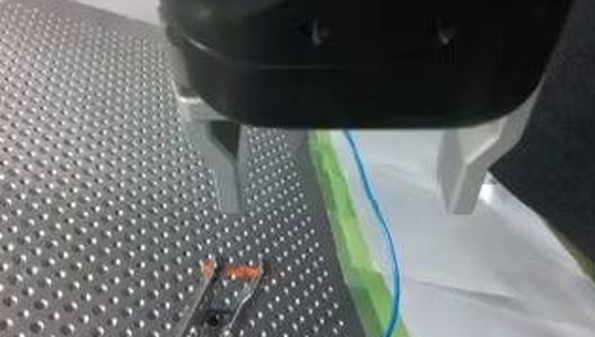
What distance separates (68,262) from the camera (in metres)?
0.45

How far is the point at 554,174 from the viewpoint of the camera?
85.2 cm

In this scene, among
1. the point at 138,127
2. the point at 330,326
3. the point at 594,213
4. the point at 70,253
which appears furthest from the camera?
the point at 594,213

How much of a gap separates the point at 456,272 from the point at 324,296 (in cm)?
20.6

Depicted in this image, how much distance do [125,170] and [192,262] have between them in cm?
12.9

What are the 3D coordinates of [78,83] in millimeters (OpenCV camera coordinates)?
(-251, -97, 659)

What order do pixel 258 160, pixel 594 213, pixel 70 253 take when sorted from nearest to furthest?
pixel 70 253, pixel 258 160, pixel 594 213

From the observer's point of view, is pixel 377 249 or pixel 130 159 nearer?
pixel 130 159

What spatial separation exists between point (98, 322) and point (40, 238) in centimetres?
9.2

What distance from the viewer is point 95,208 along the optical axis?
0.51 metres

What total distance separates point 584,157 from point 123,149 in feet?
2.07

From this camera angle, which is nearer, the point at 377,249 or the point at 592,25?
the point at 377,249

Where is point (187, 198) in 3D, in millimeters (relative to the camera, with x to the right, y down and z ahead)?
(-110, 30, 572)

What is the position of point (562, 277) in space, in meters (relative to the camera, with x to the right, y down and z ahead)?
(0.356, 0.147, 0.770)

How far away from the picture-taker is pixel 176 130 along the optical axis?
0.66 metres

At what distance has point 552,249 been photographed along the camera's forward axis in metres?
0.82

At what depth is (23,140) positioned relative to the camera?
1.789 ft

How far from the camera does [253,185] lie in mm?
636

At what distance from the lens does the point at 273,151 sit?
71.3 cm

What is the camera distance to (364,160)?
2.629ft

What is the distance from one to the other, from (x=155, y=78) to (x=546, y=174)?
23.04 inches

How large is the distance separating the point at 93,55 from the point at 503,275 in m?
0.58

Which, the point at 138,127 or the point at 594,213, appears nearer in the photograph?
the point at 138,127
